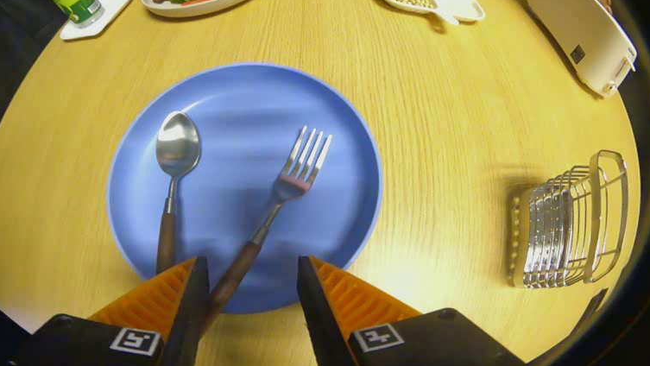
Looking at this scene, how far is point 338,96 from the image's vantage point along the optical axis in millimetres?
202

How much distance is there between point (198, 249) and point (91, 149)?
178mm

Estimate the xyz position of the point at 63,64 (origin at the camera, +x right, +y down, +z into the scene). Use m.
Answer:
(-0.400, -0.210, 0.262)

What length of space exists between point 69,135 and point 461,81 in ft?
1.453

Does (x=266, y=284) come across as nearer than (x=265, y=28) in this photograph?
Yes

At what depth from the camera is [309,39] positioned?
0.265 metres

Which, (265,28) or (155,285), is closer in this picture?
(155,285)

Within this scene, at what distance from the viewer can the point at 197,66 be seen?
0.251 metres

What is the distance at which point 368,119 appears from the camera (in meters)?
0.235

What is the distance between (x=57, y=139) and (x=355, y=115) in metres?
0.336

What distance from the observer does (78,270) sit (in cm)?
17.8

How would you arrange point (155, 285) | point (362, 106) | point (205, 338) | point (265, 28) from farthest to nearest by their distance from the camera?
1. point (265, 28)
2. point (362, 106)
3. point (205, 338)
4. point (155, 285)

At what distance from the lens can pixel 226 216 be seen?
0.640 feet

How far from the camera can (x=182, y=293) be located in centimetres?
10.3

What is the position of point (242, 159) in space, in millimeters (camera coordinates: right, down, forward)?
(-63, -20, 208)

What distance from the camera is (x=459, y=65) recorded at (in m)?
0.261

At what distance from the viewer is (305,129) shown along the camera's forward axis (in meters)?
0.214

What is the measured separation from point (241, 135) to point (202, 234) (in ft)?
0.309

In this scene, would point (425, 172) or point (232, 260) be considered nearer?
point (232, 260)

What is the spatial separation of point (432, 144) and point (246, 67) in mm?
174

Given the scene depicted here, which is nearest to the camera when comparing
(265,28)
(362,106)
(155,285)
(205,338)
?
(155,285)

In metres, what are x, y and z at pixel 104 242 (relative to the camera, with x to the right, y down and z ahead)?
(-0.188, 0.068, 0.190)
